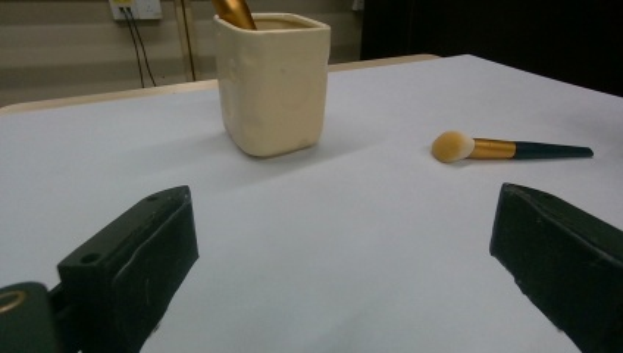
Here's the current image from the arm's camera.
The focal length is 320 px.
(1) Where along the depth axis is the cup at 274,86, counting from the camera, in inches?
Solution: 9.8
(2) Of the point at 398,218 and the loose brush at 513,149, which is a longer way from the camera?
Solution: loose brush at 513,149
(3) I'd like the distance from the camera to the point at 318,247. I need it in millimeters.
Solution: 206
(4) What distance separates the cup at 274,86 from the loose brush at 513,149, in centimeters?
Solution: 23.6
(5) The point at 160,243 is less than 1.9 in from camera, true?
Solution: No.
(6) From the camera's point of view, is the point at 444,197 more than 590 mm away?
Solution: No.
